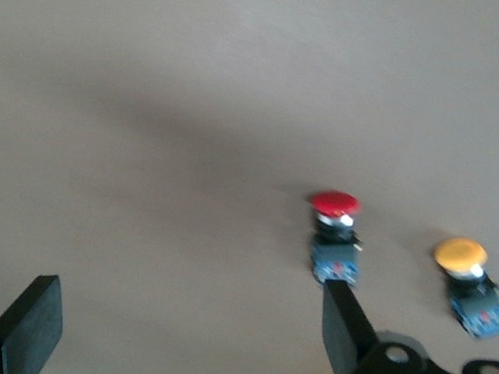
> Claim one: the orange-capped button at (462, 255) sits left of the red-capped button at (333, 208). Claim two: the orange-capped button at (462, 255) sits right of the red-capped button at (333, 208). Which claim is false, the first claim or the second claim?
the first claim
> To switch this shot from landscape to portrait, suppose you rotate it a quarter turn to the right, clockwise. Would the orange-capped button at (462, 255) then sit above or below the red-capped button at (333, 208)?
below
